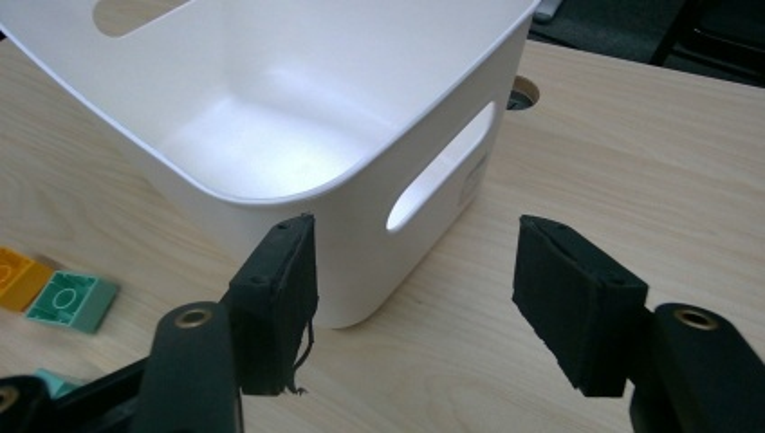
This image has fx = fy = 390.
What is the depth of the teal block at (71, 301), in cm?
24.0
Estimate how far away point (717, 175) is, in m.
0.290
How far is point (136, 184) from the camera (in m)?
0.313
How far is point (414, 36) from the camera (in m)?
0.264
